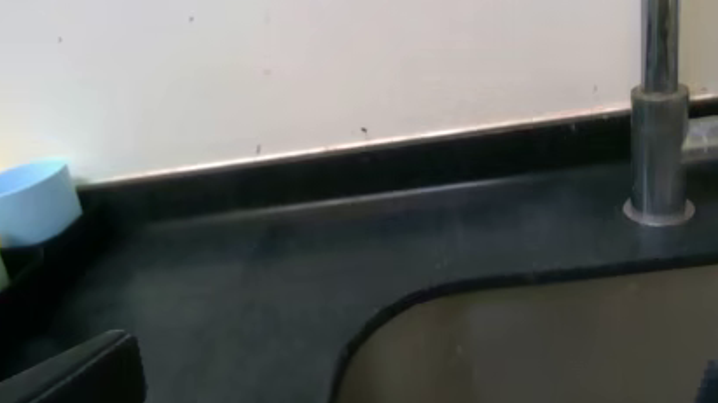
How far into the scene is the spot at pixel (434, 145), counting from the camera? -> roughly 47.7 cm
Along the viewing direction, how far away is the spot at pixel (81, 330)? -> roughly 43.8 cm
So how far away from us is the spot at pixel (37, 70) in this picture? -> roughly 52.3 cm
